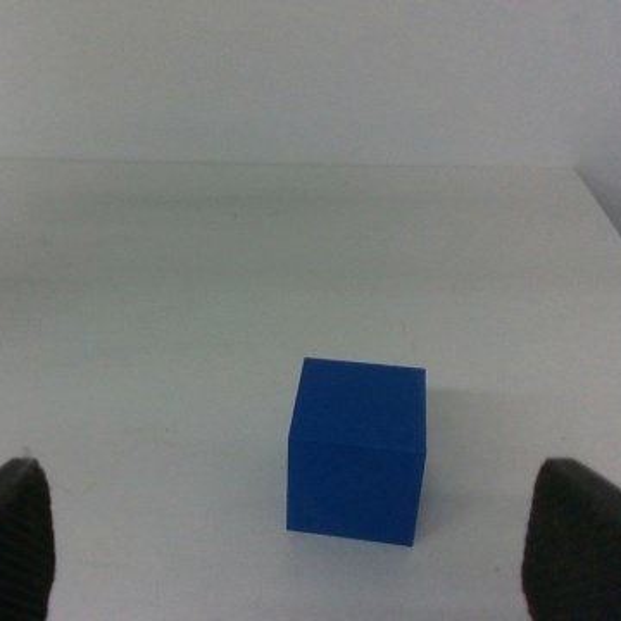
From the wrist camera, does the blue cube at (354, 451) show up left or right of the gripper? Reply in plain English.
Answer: From the hand's current position, the blue cube at (354, 451) is to the right.
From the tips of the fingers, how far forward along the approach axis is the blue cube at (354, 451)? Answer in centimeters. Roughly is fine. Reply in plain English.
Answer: The gripper's remaining advance to be level with the blue cube at (354, 451) is 14 cm.
